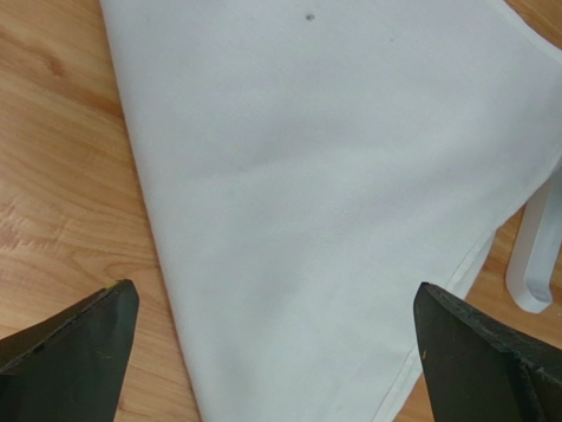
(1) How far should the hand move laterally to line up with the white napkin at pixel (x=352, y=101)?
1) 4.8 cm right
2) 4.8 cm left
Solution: 1) 4.8 cm right
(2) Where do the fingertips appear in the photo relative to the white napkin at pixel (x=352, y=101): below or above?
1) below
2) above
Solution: 1) below
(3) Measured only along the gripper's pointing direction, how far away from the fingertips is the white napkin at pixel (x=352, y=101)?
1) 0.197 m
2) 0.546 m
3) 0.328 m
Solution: 1) 0.197 m
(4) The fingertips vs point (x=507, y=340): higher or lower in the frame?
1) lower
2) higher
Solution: 2) higher
